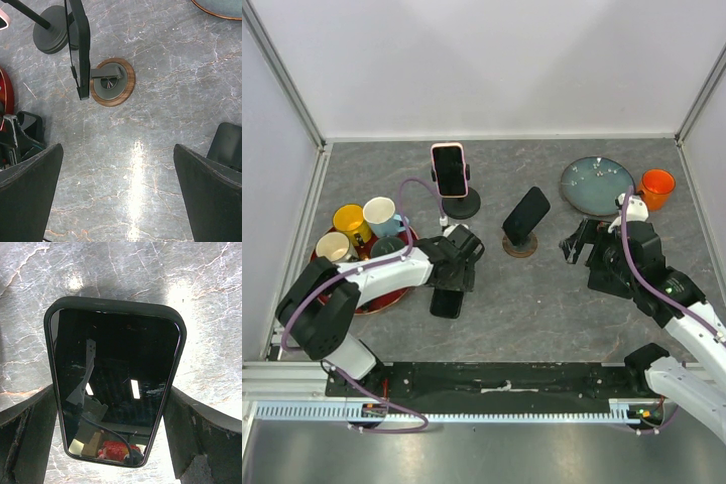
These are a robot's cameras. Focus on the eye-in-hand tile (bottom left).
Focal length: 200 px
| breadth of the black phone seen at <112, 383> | 72 millimetres |
